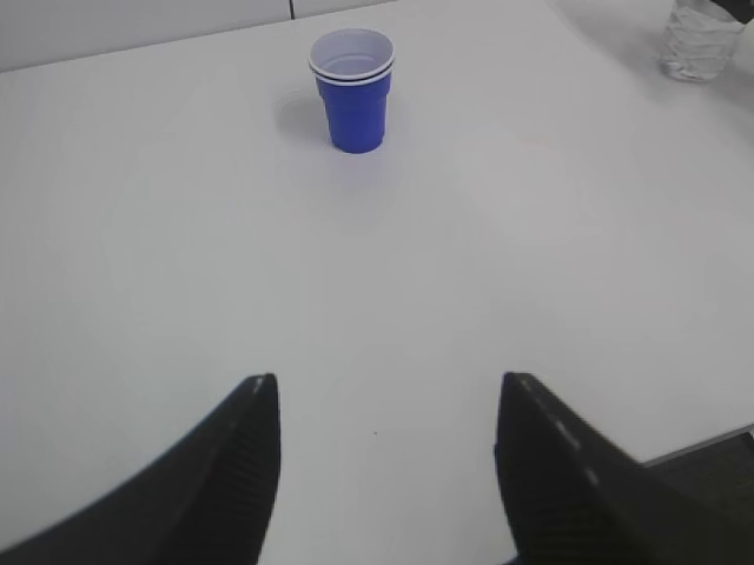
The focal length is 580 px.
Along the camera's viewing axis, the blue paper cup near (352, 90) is 0.47 meters out.
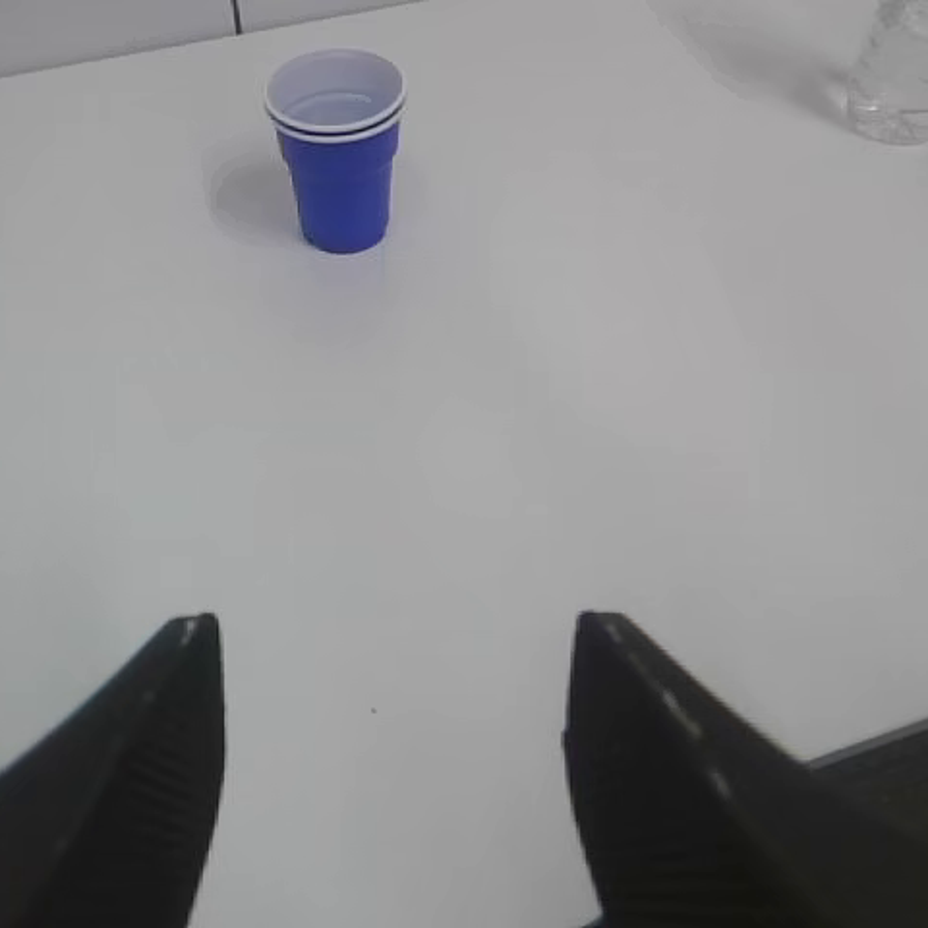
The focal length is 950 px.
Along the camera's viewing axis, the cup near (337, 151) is 0.47 meters out.
